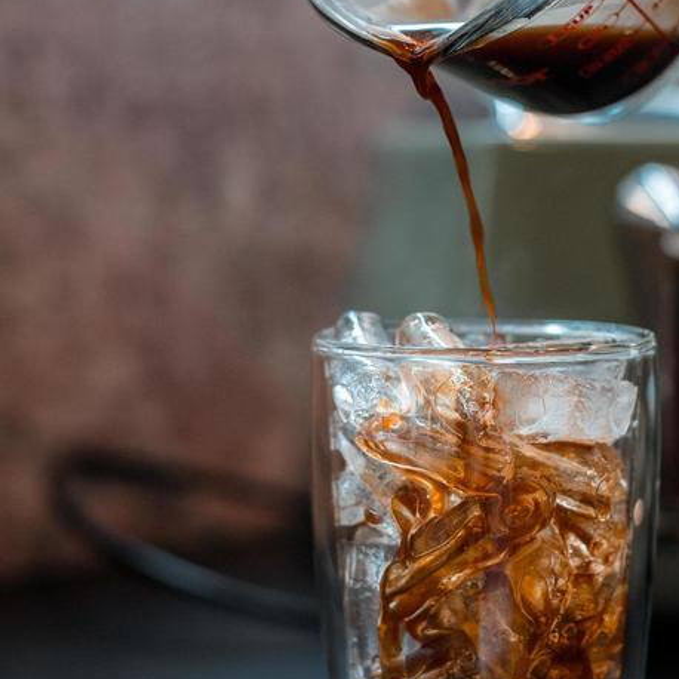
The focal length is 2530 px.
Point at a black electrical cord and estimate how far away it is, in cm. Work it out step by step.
Position in the image: (168, 561)
Opposite edges: (49, 472), (313, 596)
Size in the image = sqrt((313 - 49)^2 + (596 - 472)^2) = 292 px
Actual size ≈ 10.4 cm
Distance = focal length * actual size / size in the image = 2530 * 10.4 / 292 = 90.1 cm
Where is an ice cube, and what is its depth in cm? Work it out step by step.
Position in the image: (565, 405)
Opposite edges: (495, 402), (633, 408)
Size in the image = sqrt((633 - 495)^2 + (408 - 402)^2) = 138 px
Actual size ≈ 3.1 cm
Distance = focal length * actual size / size in the image = 2530 * 3.1 / 138 = 56.8 cm
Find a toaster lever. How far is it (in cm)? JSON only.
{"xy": [672, 304], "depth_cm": 76.6}
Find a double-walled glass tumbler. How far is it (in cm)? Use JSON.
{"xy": [487, 607], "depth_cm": 55.3}
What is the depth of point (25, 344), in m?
0.904
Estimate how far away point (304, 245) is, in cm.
100.1
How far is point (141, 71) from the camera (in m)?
0.936
